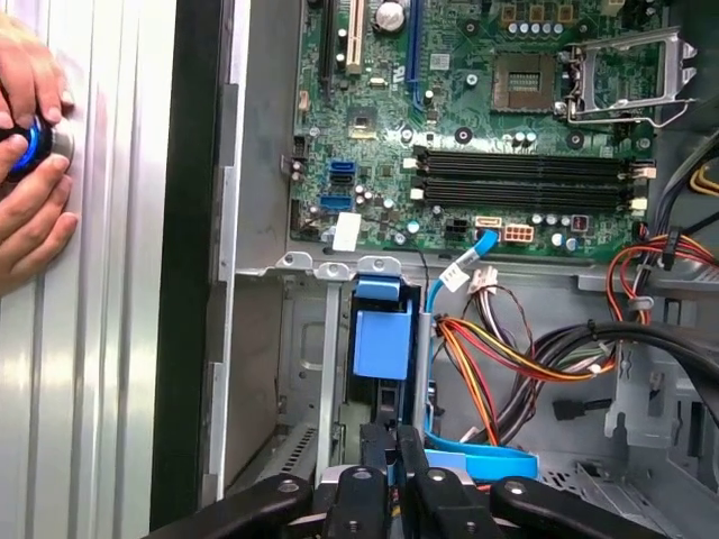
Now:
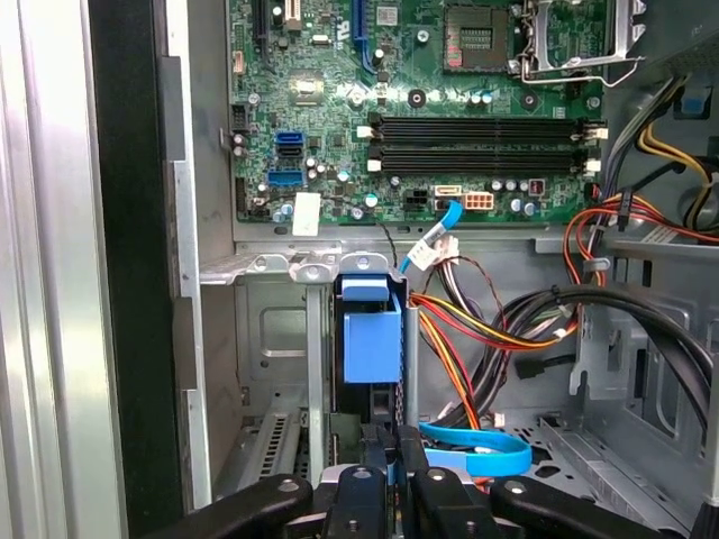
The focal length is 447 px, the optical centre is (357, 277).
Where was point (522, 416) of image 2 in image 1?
[560, 460]
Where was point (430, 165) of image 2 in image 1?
[472, 197]
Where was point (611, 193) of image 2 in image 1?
[660, 233]
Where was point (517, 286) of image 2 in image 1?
[557, 322]
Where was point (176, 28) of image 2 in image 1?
[238, 61]
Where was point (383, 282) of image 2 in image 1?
[396, 284]
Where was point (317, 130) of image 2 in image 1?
[368, 161]
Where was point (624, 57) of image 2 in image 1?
[673, 99]
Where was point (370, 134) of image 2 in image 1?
[415, 165]
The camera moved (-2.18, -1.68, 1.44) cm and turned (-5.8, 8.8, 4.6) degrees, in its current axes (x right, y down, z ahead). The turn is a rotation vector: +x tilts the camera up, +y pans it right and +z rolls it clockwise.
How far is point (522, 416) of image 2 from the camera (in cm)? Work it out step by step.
In image 1: (560, 460)
Lens distortion: small
Corrected for the turn = (560, 460) rotated by (5.8, -8.8, -4.6) degrees = (488, 388)
Shift in x = 488 − 522 = -34 px
Pixels from centre = 488 − 357 = 131 px
Depth = (focal length × move right − pixels from centre × move ahead) / shift = (447 × (-2.18) − 131 × 1.44) / (-34) = (-974.46 − 188.64) / (-34) = -1163.1 / (-34) = 34.2 cm
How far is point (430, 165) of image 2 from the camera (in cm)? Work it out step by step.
In image 1: (472, 197)
Lens distortion: small
Corrected for the turn = (472, 197) rotated by (5.8, -8.8, -4.6) degrees = (394, 146)
Shift in x = 394 − 430 = -36 px
Pixels from centre = 394 − 357 = 37 px
Depth = (focal length × move right − pixels from centre × move ahead) / shift = (447 × (-2.18) − 37 × 1.44) / (-36) = (-974.46 − 53.28) / (-36) = -1027.74 / (-36) = 28.5 cm
